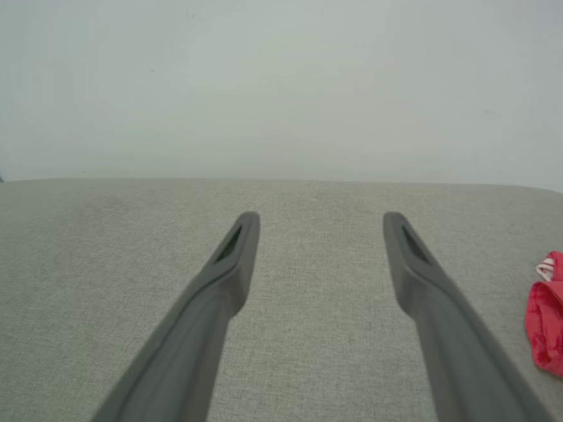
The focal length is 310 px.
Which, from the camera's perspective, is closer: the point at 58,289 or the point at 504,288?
the point at 504,288

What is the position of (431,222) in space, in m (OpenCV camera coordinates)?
(0.191, 0.015, 0.379)

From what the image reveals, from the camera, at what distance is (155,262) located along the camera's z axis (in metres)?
0.36

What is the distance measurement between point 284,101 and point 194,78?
183 mm

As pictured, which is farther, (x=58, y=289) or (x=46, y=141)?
(x=46, y=141)

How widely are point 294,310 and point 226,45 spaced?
1.676 ft

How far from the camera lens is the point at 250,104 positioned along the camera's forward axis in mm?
635

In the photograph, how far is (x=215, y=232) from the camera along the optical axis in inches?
15.72

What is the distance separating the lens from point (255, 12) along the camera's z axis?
0.54m

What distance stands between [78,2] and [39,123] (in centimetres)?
31.9

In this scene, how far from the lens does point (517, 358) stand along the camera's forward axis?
0.23 metres

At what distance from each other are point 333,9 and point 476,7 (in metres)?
0.24

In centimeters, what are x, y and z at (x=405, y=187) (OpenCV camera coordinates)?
(19.6, -3.8, 47.5)

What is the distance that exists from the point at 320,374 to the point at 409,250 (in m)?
0.19

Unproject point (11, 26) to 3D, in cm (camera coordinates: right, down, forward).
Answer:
(-55.2, -37.8, 66.0)

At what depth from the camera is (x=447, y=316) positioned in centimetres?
6.9

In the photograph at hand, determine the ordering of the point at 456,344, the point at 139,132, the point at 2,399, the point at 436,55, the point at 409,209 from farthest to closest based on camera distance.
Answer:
the point at 139,132
the point at 436,55
the point at 409,209
the point at 2,399
the point at 456,344

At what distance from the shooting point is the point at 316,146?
0.65 metres

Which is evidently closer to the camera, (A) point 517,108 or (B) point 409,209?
(B) point 409,209

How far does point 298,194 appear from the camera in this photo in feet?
1.56

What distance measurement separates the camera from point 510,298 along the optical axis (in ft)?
0.89

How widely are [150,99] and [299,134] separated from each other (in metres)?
0.32

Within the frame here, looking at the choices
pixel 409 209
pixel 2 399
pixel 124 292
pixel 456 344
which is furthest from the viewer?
pixel 409 209
